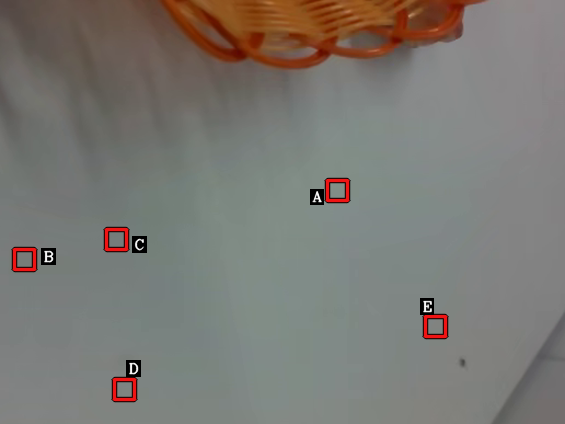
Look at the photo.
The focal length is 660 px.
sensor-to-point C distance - 8.4 inches
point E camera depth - 15.0 inches
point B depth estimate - 7.5 inches
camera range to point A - 12.1 inches
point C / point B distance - 1.2 inches
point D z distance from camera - 8.5 inches
